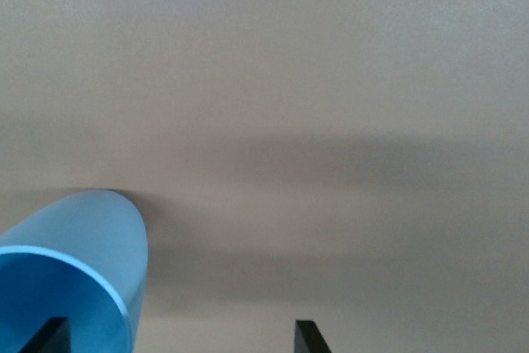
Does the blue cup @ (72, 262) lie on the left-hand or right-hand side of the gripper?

From what I can see, left.

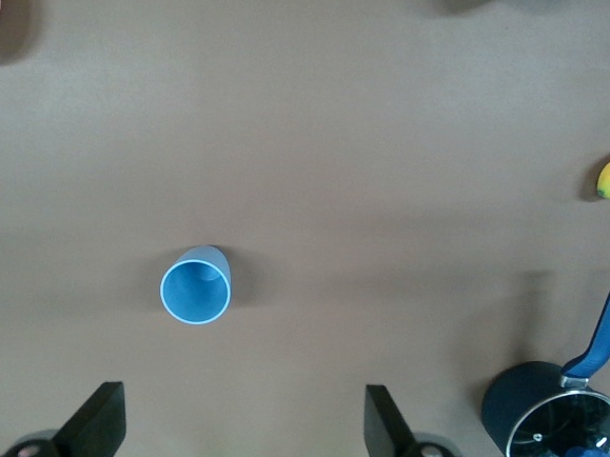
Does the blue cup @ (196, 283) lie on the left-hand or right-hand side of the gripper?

From what I can see, left.

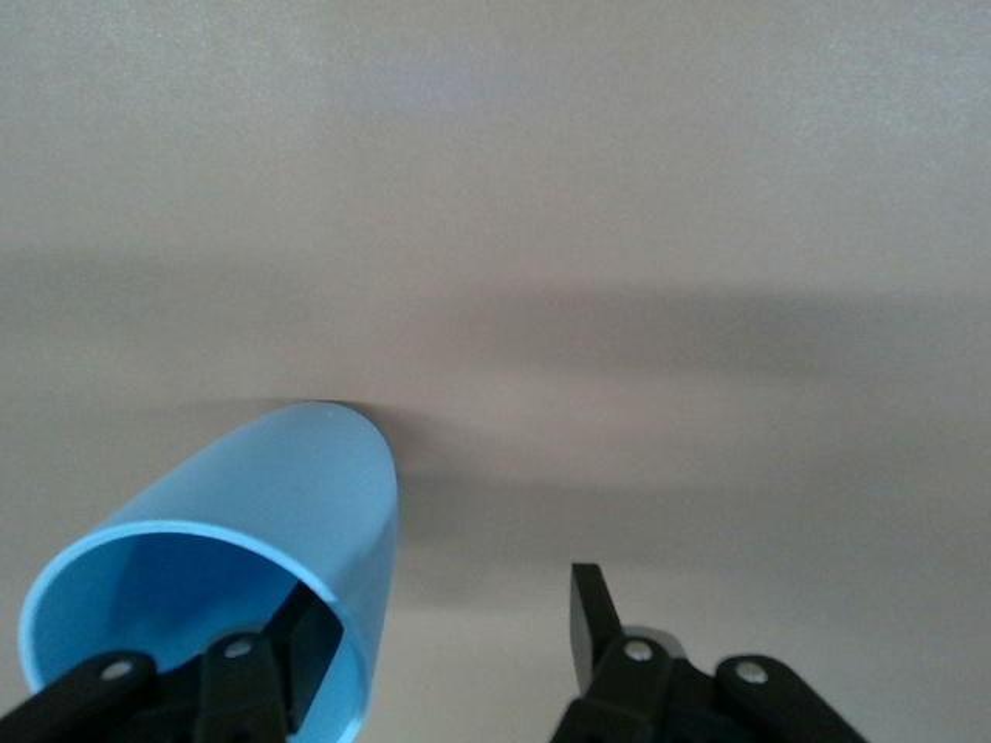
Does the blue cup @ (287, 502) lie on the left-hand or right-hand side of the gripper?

From what I can see, left.

